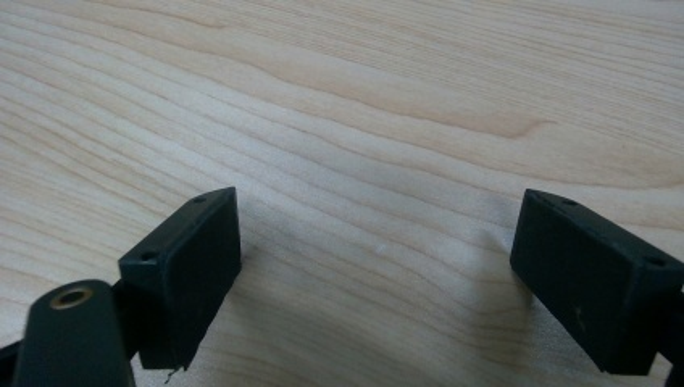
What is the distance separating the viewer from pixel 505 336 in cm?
9.1

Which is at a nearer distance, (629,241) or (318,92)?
(629,241)

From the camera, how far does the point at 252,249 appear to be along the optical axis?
103 mm

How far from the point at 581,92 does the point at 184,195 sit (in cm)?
14.6

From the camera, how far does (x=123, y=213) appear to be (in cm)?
10.9

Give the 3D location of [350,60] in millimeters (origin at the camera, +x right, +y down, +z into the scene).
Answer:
(4, -53, 140)

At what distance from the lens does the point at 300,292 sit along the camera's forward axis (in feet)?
0.319

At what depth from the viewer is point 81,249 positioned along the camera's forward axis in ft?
0.340

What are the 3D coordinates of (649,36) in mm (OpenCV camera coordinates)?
(127, -65, 144)

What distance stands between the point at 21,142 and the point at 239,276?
9.5 cm

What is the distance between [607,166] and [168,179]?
0.145 meters

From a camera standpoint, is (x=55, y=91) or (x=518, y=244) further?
(x=55, y=91)

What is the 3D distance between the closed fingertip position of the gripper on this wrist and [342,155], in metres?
0.022

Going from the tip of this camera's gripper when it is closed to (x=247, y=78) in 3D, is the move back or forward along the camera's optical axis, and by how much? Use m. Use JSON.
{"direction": "forward", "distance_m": 0.023}

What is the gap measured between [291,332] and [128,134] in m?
0.090

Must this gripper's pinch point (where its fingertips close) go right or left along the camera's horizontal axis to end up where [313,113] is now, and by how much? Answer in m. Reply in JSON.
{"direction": "left", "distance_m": 0.019}

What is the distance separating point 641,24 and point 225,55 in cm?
17.5

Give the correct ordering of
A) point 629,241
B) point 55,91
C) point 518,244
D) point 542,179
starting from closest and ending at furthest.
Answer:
point 629,241
point 518,244
point 542,179
point 55,91

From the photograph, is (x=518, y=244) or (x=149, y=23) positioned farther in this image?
(x=149, y=23)

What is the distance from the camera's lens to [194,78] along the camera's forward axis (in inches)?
5.36

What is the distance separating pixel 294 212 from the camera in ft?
0.357

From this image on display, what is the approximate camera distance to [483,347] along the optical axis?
0.296 ft

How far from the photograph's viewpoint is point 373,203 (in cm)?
11.0

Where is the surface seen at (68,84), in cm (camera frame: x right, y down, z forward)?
(-10.6, -4.2, 13.5)

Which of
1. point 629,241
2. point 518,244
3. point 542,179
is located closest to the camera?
point 629,241

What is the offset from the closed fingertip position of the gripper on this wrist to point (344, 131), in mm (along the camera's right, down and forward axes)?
(-8, -28, 11)

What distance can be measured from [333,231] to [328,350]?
0.033 metres
